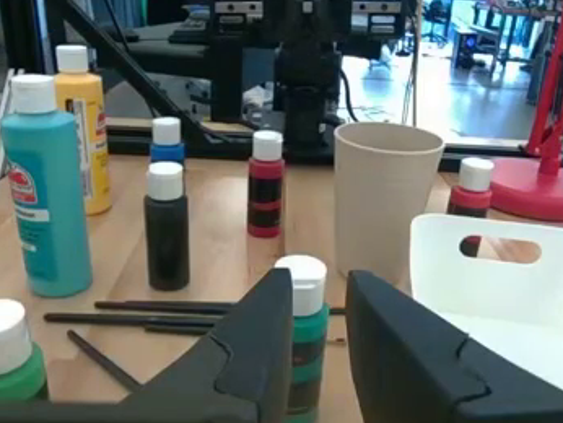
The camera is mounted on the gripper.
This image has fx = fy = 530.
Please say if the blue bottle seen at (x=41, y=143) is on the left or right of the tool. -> Confirmed: left.
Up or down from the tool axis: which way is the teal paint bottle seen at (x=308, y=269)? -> To aim directly at the teal paint bottle seen at (x=308, y=269), the end effector must shift, in its own frame, down.
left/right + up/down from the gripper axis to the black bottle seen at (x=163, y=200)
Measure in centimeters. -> To center the black bottle seen at (x=163, y=200) on the tool axis, the gripper moves 9.5 centimeters to the left and 6.8 centimeters down.
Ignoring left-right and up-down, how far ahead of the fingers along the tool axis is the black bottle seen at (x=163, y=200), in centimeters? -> Roughly 27.5 centimeters.
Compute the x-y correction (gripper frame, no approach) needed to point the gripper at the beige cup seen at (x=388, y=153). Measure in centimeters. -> To center the beige cup seen at (x=388, y=153) on the tool axis, the gripper moves 7.3 centimeters to the right and 3.8 centimeters down.
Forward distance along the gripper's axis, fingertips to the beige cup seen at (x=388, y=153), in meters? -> Still 0.298 meters.
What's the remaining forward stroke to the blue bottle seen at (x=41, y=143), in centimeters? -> Estimated 24.9 centimeters.
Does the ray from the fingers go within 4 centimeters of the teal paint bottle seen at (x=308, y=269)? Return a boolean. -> false
